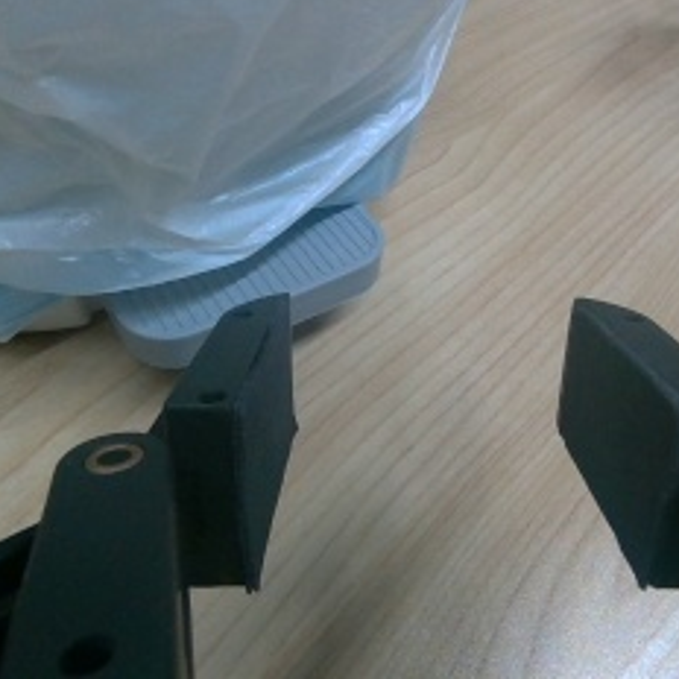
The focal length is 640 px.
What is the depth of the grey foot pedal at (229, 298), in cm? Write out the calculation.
Physical span ≈ 6.6 cm
Edge pixels: (125, 342), (382, 235)
Span in pixels = √((382 - 125)² + (342 - 235)²) = 278 px
Depth = focal length × physical span / span in pixels = 640 × 6.6 / 278 = 15.2 cm
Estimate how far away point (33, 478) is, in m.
0.144
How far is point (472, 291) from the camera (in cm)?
19.6
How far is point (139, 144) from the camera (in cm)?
9.6
